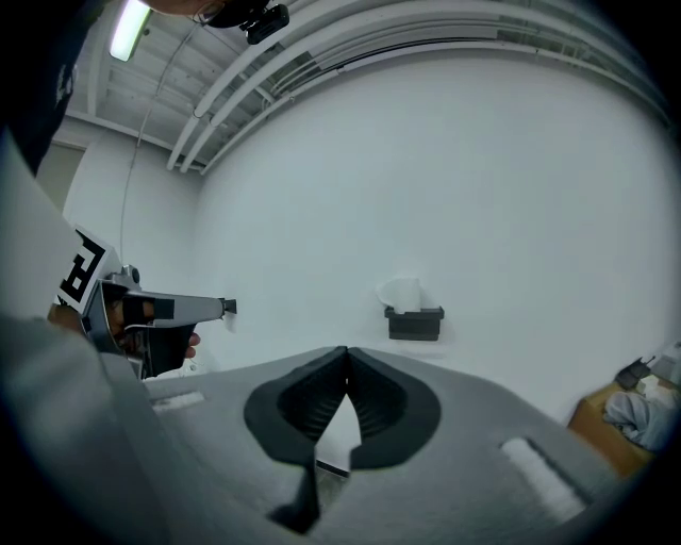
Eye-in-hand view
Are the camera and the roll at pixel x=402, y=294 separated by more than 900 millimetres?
nope

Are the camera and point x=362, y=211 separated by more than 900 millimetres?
nope

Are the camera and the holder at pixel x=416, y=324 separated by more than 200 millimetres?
yep

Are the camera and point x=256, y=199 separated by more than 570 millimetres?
yep

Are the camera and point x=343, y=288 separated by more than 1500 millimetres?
nope

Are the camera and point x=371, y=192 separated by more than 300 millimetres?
yep

